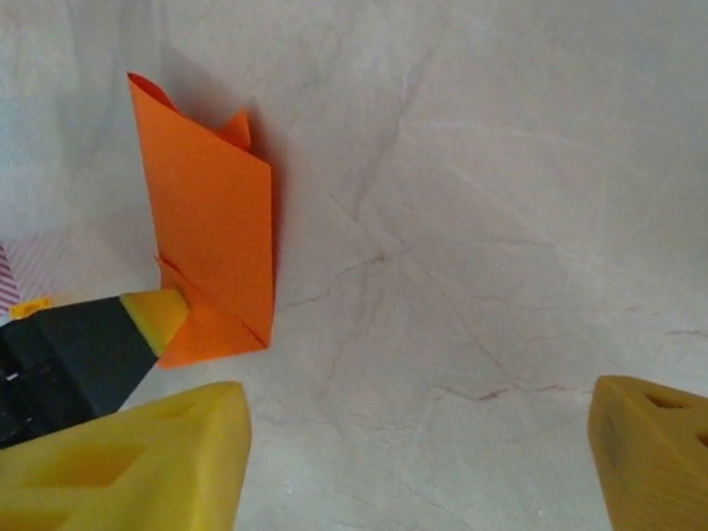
Does the TCP fall short of the paper at column 211, row 187 after 300 mm along its heading? no
Sideways, where's the paper at column 211, row 187 compared to the fingertips? (in mm) Roughly is fine. Reply in plain English. Close to 85 mm left.
